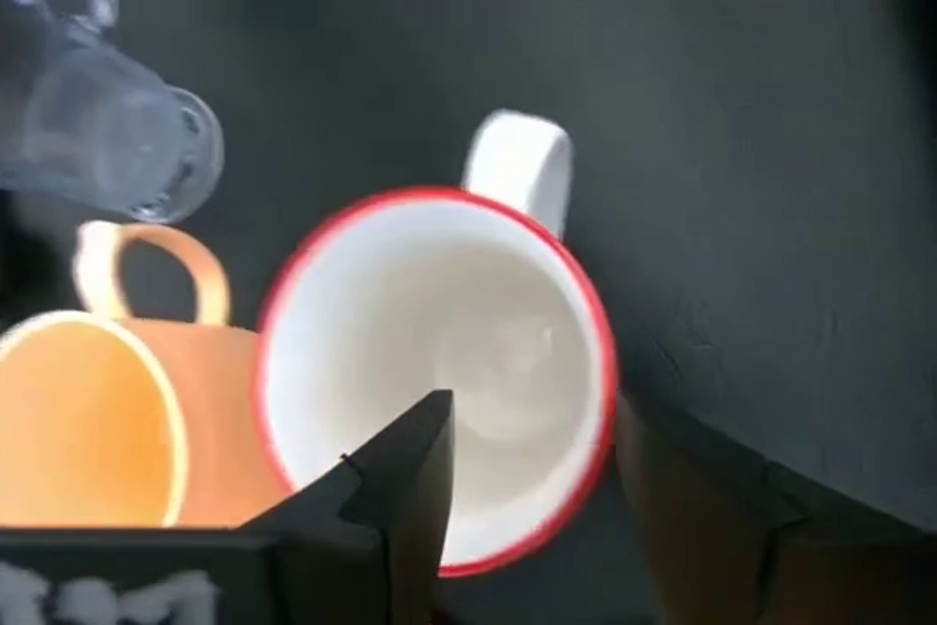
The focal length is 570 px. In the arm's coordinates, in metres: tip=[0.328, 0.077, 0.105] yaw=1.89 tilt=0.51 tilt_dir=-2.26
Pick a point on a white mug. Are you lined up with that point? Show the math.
White mug: at (432, 296)
Spot straight below the gripper: (592, 384)
Gap right in the image: about -0.034 m
Gap up in the image: about 0.027 m
Image right, in the arm's axes = (cos(yaw), sin(yaw)) = (cos(1.89), sin(1.89)) = (-0.314, 0.949)
Image up, in the arm's axes = (-sin(yaw), cos(yaw)) = (-0.949, -0.314)
Move = gap right * image right + gap up * image up = -0.034 * (-0.314, 0.949) + 0.027 * (-0.949, -0.314) = (-0.015, -0.041) m
Target = tip + move = (0.328, 0.077) + (-0.015, -0.041) = (0.313, 0.036) m
Distance to move = sqrt((-0.015)^2 + (-0.041)^2) = 0.044 m
Lined up (within 0.02 m)? 0.044 >= 0.02, so no
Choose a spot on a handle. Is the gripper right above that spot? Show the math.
Handle: at (104, 236)
Spot straight below the gripper: (592, 384)
Gap right in the image: about -0.144 m
Gap up in the image: about 0.049 m
Image right, in the arm's axes = (cos(yaw), sin(yaw)) = (cos(1.89), sin(1.89)) = (-0.314, 0.949)
Image up, in the arm's axes = (-sin(yaw), cos(yaw)) = (-0.949, -0.314)
Move = gap right * image right + gap up * image up = -0.144 * (-0.314, 0.949) + 0.049 * (-0.949, -0.314) = (-0.001, -0.152) m
Target = tip + move = (0.328, 0.077) + (-0.001, -0.152) = (0.327, -0.075) m
Distance to move = sqrt((-0.001)^2 + (-0.152)^2) = 0.152 m
Lined up (within 0.02 m)? 0.152 >= 0.02, so no
